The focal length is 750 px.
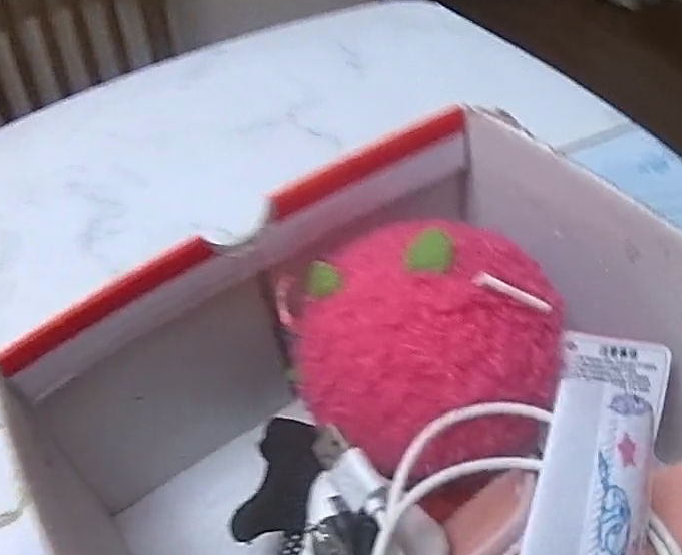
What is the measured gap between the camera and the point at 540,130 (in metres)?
0.450

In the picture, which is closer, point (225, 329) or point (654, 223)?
point (654, 223)

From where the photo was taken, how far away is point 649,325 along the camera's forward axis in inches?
9.66

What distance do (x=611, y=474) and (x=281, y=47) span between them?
1.533 feet

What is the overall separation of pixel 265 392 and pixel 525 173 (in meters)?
0.132

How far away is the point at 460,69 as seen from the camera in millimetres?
513

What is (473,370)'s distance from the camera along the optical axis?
0.208 m

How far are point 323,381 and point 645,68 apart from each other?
188.3 cm

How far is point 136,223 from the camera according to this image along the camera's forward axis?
43.3cm

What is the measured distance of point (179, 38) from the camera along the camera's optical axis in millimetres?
1184

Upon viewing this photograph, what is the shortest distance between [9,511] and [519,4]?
85.25 inches

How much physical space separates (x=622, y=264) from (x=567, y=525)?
110 mm

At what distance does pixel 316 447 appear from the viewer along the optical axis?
0.244m

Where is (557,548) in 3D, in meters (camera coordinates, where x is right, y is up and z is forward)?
(0.051, -0.063, 0.165)

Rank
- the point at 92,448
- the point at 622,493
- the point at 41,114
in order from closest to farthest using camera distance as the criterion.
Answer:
the point at 622,493 < the point at 92,448 < the point at 41,114

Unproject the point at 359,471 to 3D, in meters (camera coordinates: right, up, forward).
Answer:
(0.005, -0.055, 0.210)

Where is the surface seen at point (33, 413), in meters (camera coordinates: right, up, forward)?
(-0.103, -0.040, 0.233)

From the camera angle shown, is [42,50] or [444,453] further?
[42,50]

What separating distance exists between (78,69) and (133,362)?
99.2cm

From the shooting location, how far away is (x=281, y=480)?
0.811ft

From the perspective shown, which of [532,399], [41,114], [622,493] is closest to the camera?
[622,493]

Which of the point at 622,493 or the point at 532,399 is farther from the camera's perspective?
the point at 532,399

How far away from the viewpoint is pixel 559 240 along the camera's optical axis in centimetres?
26.8
